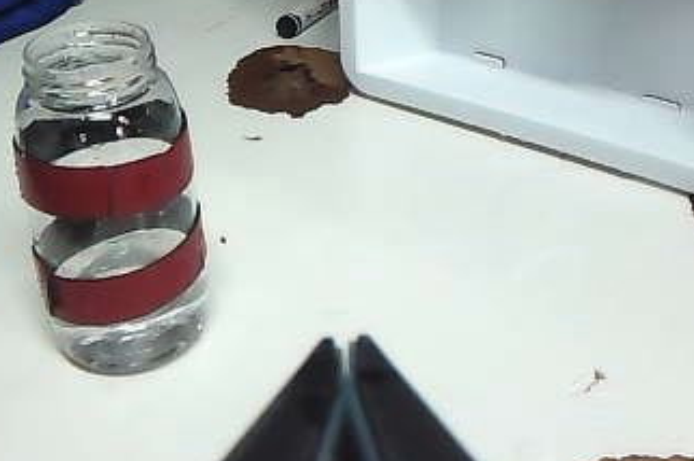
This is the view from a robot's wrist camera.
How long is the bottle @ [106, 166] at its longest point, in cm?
13.5
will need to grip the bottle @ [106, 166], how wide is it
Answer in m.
0.054
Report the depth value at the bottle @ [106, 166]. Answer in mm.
340
